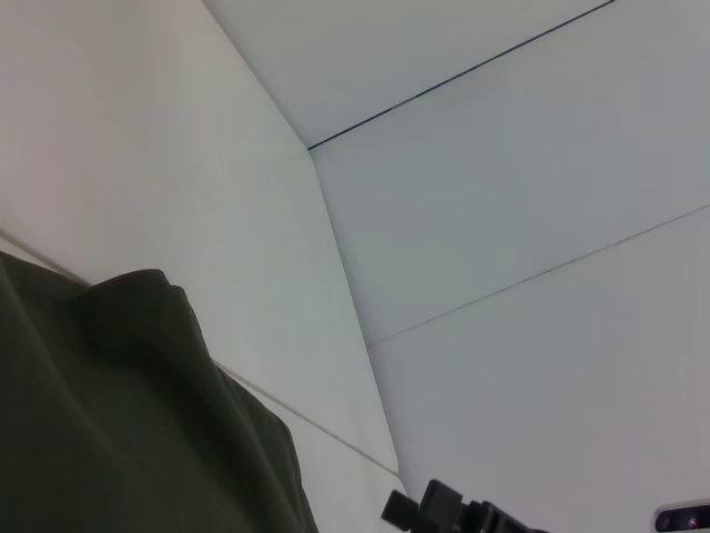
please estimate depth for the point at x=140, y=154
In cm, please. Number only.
53.1
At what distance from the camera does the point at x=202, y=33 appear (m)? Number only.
0.833
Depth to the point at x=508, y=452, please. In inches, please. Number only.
33.5
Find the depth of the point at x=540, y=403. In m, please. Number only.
0.860
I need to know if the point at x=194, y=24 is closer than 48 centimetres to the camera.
No
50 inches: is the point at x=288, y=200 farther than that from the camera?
No
